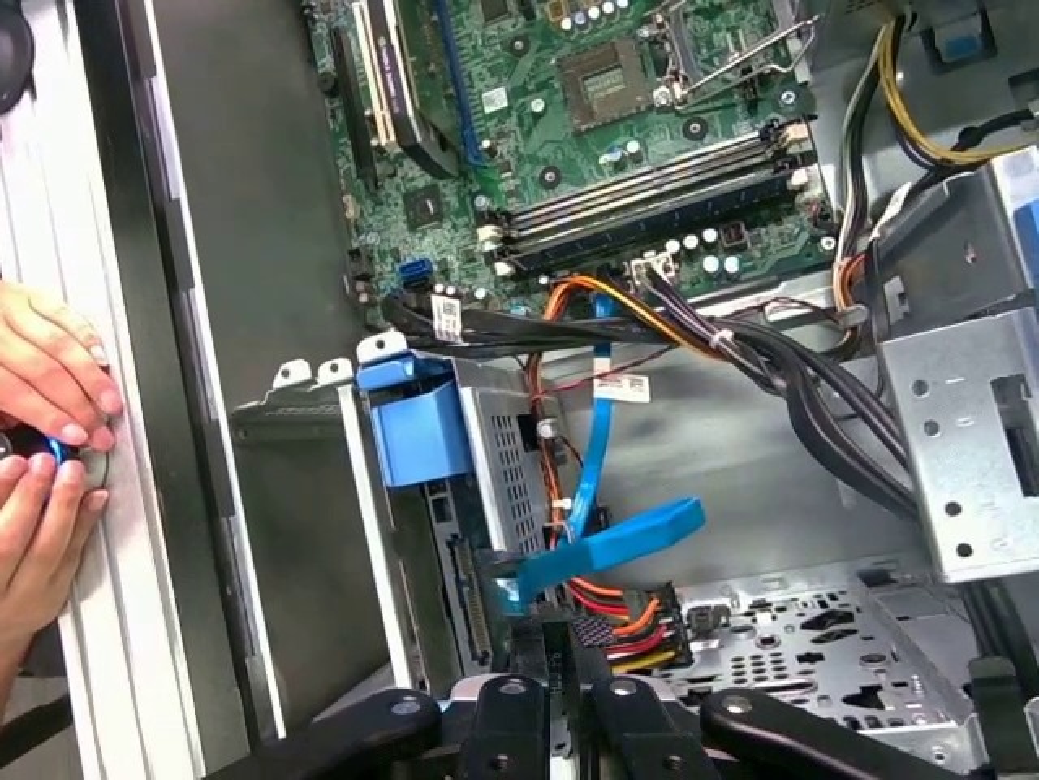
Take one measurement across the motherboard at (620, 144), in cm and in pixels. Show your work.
Actual size: about 25.1 cm
Endpoints: (338, 162), (809, 133)
Apparent size = sqrt((809 - 338)^2 + (162 - 133)^2) = 472 px
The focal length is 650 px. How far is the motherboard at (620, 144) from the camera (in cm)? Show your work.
Depth = focal length * actual size / apparent size = 650 * 25.1 / 472 = 34.6 cm
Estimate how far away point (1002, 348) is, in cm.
15.2
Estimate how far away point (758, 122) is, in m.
0.31
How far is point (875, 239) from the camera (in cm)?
23.4
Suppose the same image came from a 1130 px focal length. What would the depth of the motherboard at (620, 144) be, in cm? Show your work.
Depth = focal length * actual size / apparent size = 1130 * 25.1 / 472 = 60.1 cm
